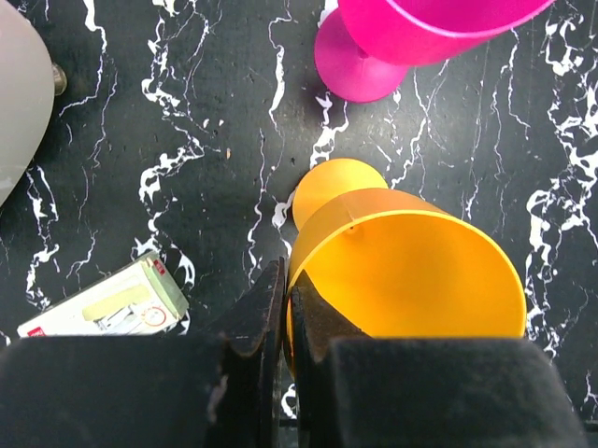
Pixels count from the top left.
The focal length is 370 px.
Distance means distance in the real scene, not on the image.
distance between point (549, 194) and point (119, 276): 350 millimetres
point (48, 113) distance to camera: 249 millimetres
closer to viewer point (549, 194) vs point (49, 97): Point (49, 97)
farthest of point (589, 206) and point (434, 292): Point (589, 206)
distance from camera to point (278, 39): 276 millimetres
